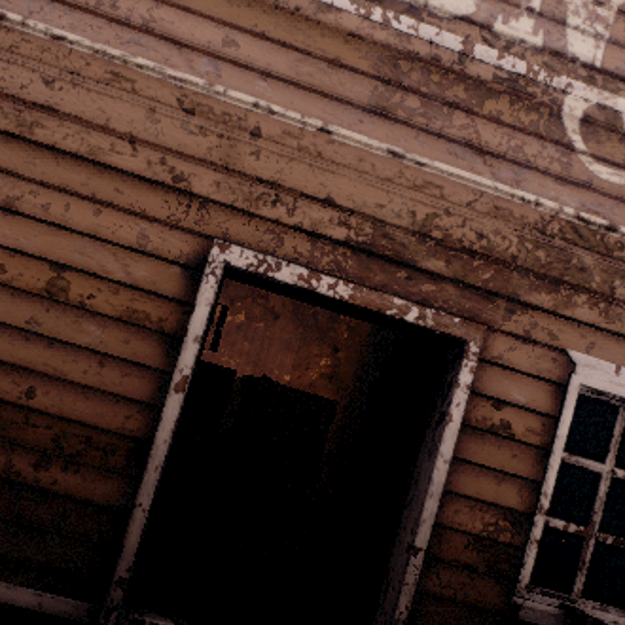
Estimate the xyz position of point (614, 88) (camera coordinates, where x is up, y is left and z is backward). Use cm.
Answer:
(144, -196, -438)

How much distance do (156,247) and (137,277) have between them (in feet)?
0.70

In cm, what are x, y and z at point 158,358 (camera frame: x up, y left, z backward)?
(-29, 93, -352)

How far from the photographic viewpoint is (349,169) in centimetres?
394

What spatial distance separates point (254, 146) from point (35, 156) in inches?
51.1

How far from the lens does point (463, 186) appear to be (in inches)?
160

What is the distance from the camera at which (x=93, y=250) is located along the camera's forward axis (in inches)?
140

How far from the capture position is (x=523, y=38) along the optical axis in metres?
4.29

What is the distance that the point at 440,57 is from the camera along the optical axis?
4.15 m

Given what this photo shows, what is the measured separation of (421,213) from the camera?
156 inches

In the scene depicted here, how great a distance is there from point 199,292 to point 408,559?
201cm

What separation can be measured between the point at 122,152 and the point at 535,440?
3.11 meters

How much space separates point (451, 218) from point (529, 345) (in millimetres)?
950

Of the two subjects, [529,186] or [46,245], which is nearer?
[46,245]

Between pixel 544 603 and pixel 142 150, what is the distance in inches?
146

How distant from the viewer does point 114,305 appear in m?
3.52

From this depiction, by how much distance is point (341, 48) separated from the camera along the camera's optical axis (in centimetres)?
403

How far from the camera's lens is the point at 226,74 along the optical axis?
12.7 ft

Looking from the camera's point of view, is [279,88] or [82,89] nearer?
[82,89]

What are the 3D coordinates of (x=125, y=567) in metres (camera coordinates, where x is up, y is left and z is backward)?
(-1.44, 1.06, -3.20)

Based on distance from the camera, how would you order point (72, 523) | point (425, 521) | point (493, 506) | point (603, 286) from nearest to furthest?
point (72, 523)
point (425, 521)
point (493, 506)
point (603, 286)

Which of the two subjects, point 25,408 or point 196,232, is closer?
point 25,408

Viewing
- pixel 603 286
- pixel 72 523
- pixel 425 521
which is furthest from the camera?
pixel 603 286
